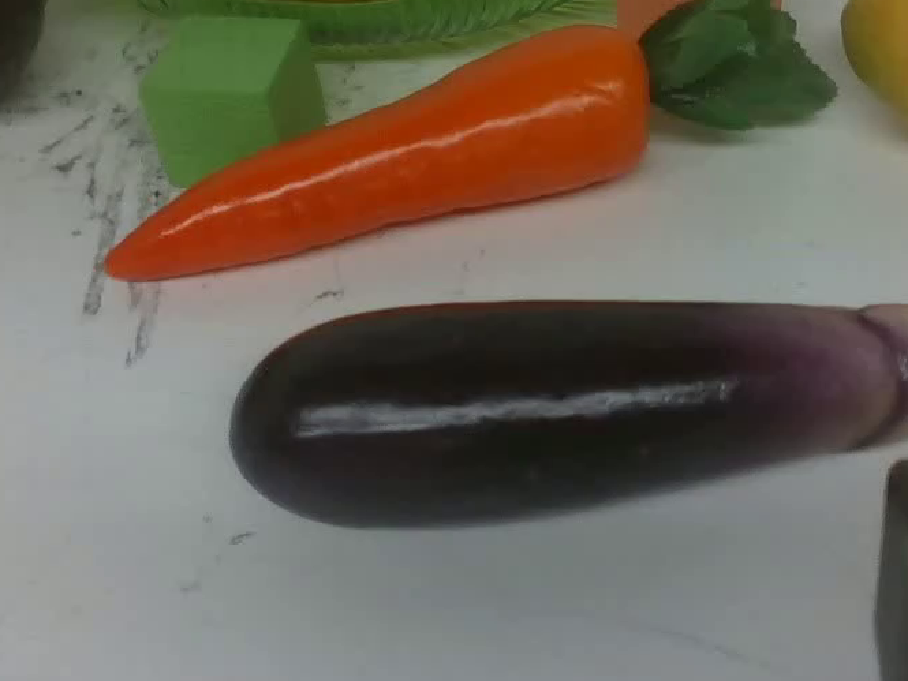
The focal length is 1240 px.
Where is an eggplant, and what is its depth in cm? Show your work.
Pixel: (565, 412)
Opposite edges: (620, 302), (630, 496)
Size in pixels = √((630 - 620)² + (496 - 302)²) = 194 px
True size ≈ 3.9 cm
Distance = focal length · true size / size in pixels = 1240 · 3.9 / 194 = 24.9 cm
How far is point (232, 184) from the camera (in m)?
0.306
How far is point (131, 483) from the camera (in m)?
0.272
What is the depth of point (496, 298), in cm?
30.7
